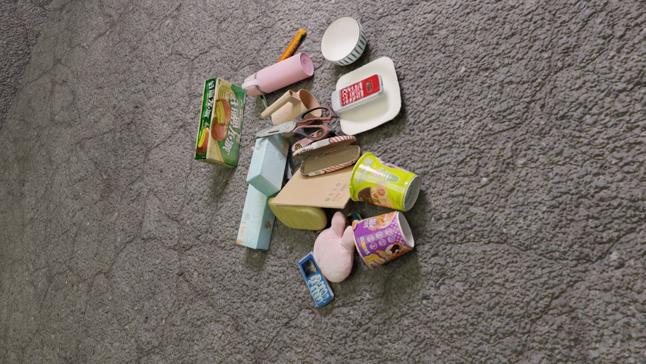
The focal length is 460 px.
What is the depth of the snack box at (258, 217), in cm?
121.4
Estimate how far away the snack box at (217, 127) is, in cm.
133.0
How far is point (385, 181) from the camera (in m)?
0.92
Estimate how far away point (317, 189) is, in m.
1.08
